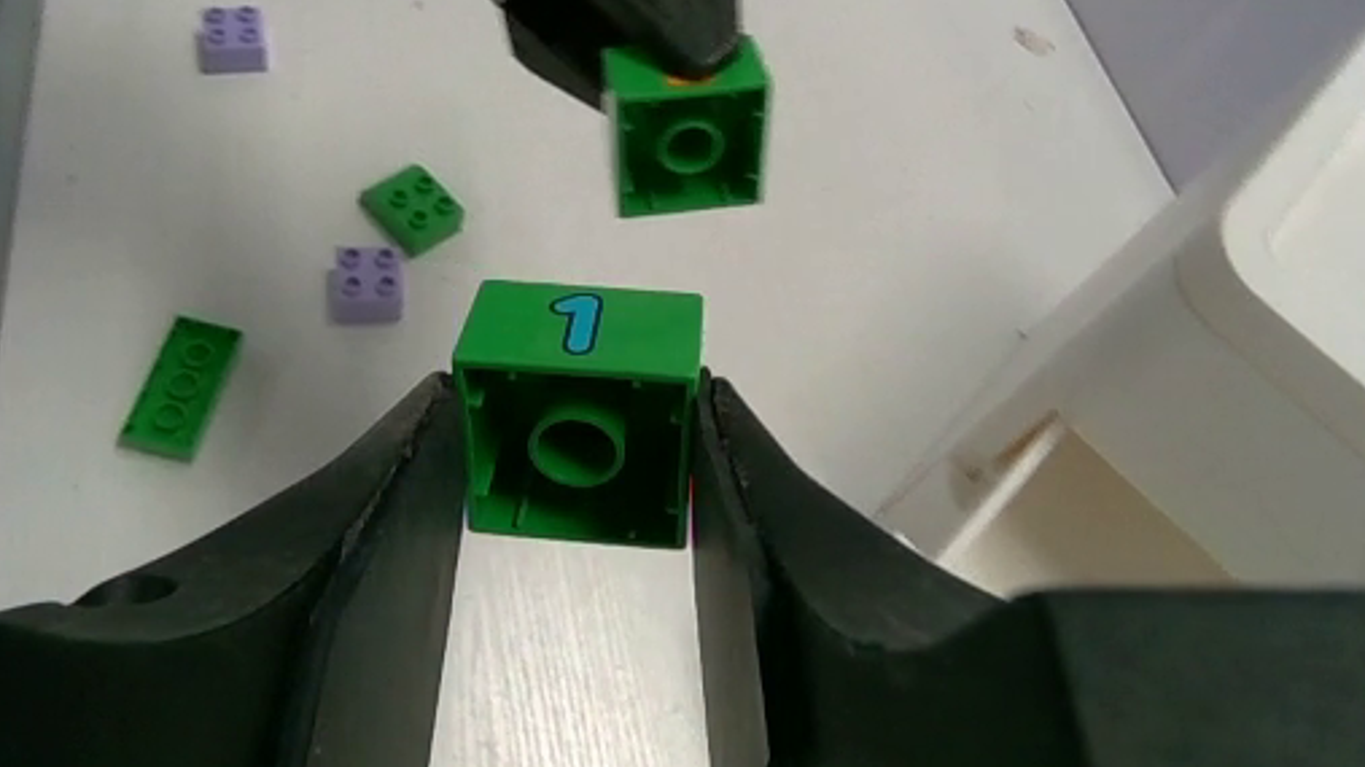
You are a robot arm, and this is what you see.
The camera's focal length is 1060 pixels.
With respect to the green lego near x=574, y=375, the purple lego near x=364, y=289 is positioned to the left in the frame.
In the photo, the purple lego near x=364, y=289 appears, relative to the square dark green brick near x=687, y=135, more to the left.
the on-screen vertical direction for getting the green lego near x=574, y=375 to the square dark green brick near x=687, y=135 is up
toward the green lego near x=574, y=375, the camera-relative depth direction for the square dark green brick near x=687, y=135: closer
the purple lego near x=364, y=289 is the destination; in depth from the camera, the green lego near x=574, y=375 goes farther
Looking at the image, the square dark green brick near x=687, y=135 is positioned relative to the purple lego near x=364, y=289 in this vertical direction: up.
